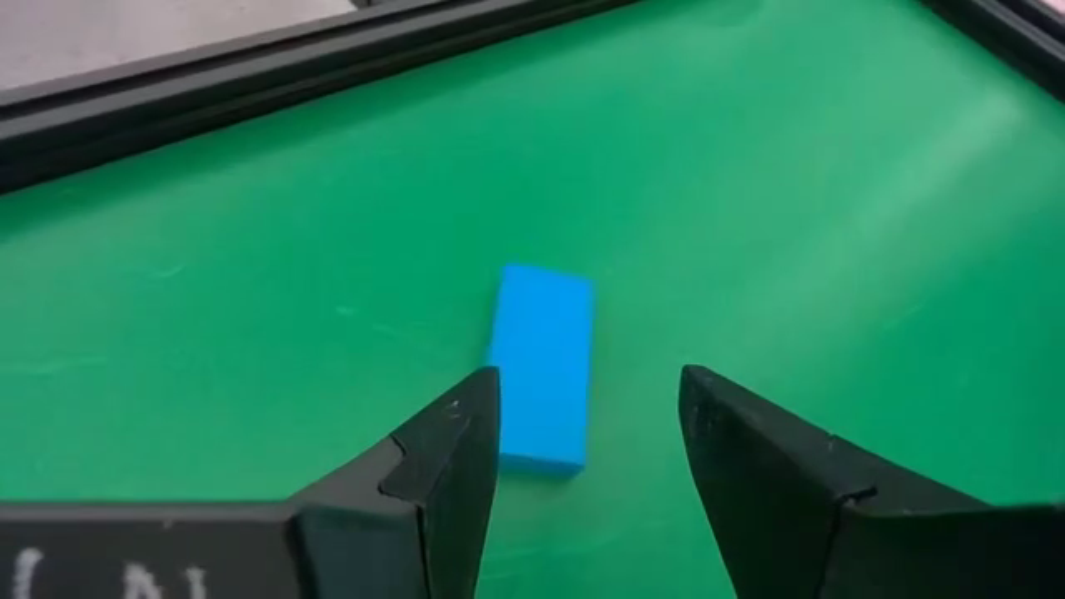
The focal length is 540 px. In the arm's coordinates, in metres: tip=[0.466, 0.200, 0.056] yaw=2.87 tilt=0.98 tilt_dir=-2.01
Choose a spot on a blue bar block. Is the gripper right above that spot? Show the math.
Blue bar block: at (544, 366)
Going straight down, the gripper lands at: (541, 456)
Gap right in the picture ~ 0.001 m
Gap up in the picture ~ 0.025 m
Picture right, in the arm's axes = (cos(yaw), sin(yaw)) = (cos(2.87), sin(2.87)) = (-0.963, 0.268)
Picture up, in the arm's axes = (-sin(yaw), cos(yaw)) = (-0.268, -0.963)
Move = gap right * picture right + gap up * picture up = 0.001 * (-0.963, 0.268) + 0.025 * (-0.268, -0.963) = (-0.008, -0.024) m
Goal = tip + move = (0.466, 0.200) + (-0.008, -0.024) = (0.458, 0.176) m
Length of the move = sqrt((-0.008)**2 + (-0.024)**2) = 0.025 m
Lined up (within 0.02 m)? 0.025 >= 0.02, so no
